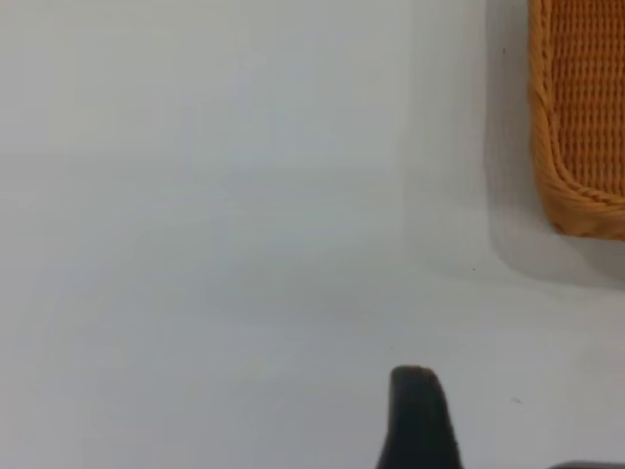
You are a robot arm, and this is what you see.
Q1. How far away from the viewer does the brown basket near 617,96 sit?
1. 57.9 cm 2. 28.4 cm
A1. 1.

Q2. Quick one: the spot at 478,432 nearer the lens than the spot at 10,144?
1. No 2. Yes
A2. 2.

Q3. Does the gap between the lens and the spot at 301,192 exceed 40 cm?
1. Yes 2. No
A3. 1.

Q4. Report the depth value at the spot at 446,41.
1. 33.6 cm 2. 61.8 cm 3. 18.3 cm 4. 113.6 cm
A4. 2.

